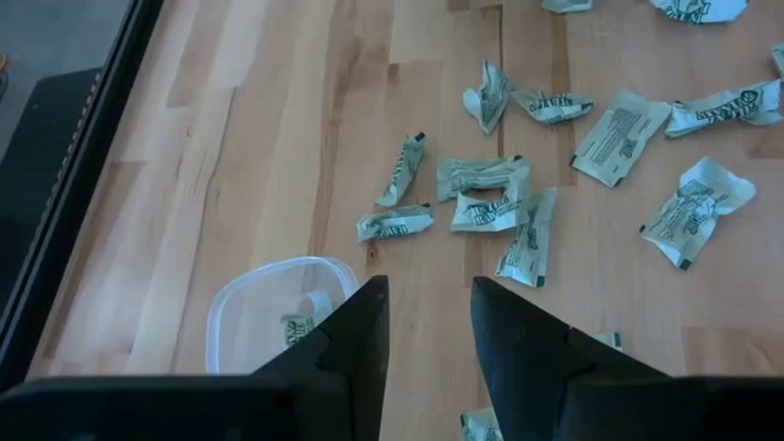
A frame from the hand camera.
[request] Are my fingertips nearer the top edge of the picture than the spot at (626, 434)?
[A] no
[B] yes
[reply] [B]
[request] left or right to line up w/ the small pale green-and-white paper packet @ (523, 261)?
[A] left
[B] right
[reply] [B]
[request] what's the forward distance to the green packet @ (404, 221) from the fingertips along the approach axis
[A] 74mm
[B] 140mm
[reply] [B]
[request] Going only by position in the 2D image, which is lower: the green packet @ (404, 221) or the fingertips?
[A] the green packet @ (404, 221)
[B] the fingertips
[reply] [B]
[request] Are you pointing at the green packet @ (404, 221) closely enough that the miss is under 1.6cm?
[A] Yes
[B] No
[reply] [B]
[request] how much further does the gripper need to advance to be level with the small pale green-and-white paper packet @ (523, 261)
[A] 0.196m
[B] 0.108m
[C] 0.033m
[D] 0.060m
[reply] [B]
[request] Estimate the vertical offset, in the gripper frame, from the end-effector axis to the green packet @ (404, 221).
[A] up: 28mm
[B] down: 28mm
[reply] [B]
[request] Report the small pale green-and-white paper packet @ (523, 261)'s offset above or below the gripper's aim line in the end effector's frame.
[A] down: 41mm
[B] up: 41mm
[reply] [A]
